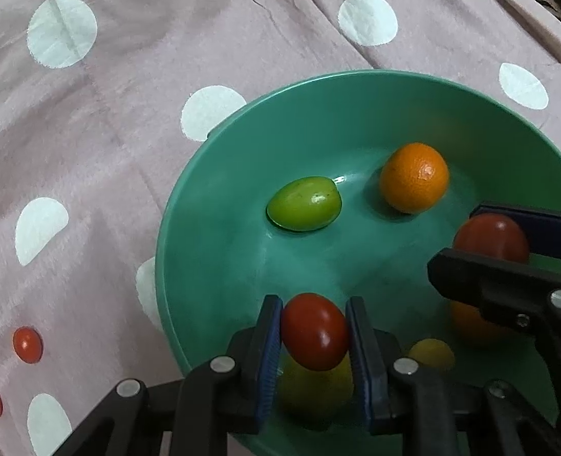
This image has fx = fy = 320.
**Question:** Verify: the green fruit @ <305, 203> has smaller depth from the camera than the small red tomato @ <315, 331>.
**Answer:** No.

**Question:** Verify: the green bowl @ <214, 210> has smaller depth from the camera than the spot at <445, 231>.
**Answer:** Yes.

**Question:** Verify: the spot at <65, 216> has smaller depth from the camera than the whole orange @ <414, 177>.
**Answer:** No.

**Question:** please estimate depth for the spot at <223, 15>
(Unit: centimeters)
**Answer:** It's about 28.0 cm away.

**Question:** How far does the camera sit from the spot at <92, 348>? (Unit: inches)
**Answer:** It's about 7.2 in away.

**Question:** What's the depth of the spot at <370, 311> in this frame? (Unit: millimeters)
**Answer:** Depth: 168 mm.

